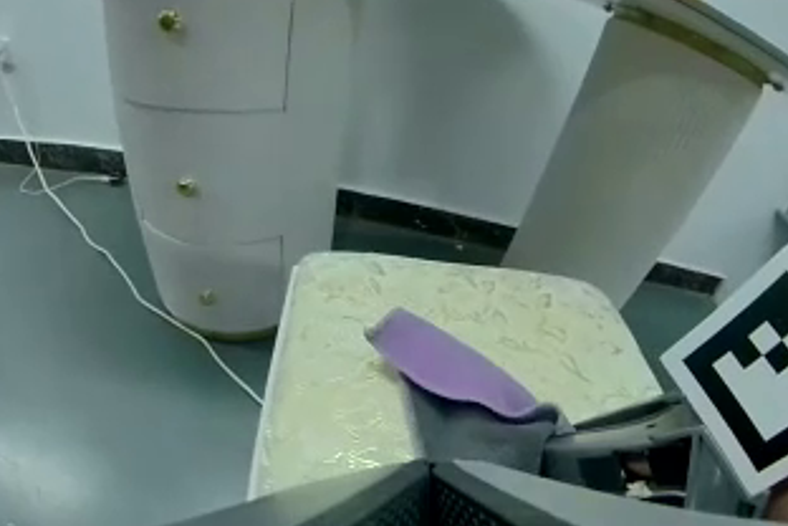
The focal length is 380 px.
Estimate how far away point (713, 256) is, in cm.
120.3
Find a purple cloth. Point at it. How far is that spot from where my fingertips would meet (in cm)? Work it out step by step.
Where the fingertips would meet: pixel (445, 456), depth ≈ 11.0 cm
Purple cloth: pixel (423, 350), depth ≈ 26.5 cm
Ahead = object depth − fingertip depth = 26.5 − 11.0 = 15.5 cm
Right of the fingertips ≈ -0.5 cm
Down from the fingertips ≈ -0.5 cm
Total distance = √(ahead² + right² + down²) = √(15.5² + (-0.5)² + (-0.5)²) = 15.5 cm
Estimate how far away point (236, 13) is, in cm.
35.6
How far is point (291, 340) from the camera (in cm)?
27.7
